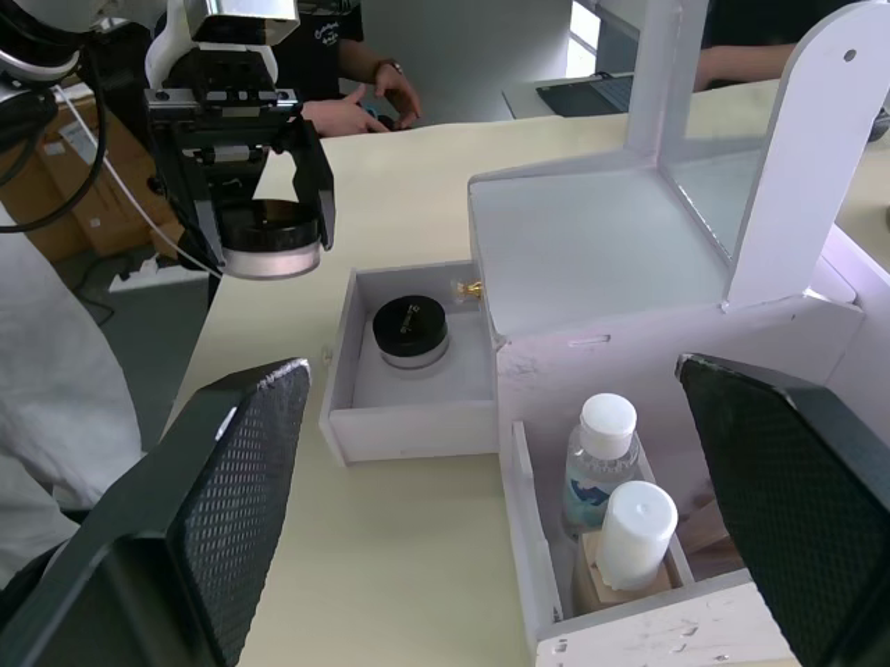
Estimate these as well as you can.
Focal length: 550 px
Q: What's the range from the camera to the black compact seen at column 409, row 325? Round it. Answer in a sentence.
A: The black compact seen at column 409, row 325 sits 38cm from the camera.
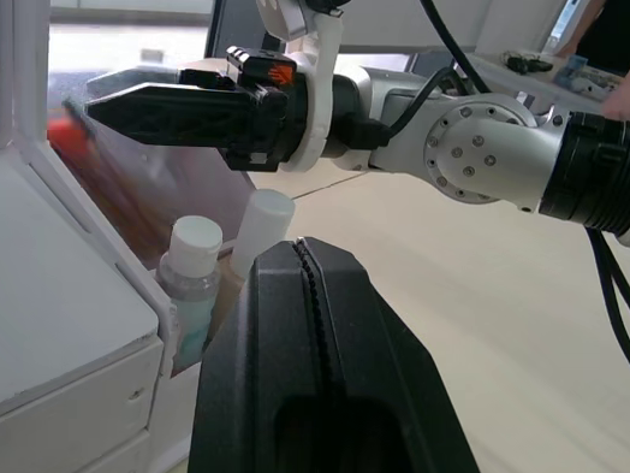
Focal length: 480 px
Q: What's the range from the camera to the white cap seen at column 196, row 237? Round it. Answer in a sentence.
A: The white cap seen at column 196, row 237 sits 21cm from the camera.
